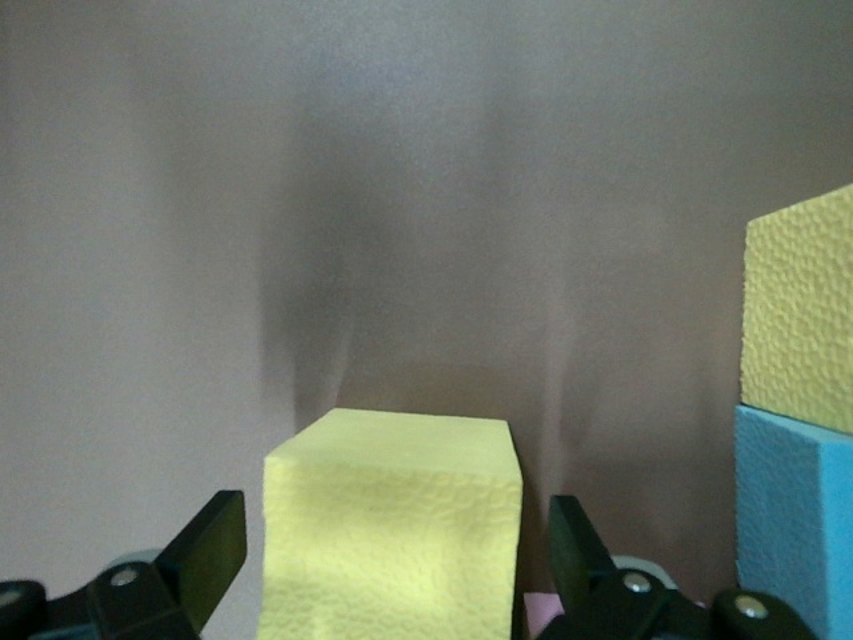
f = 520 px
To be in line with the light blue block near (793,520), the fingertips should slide 10.2 centimeters right.
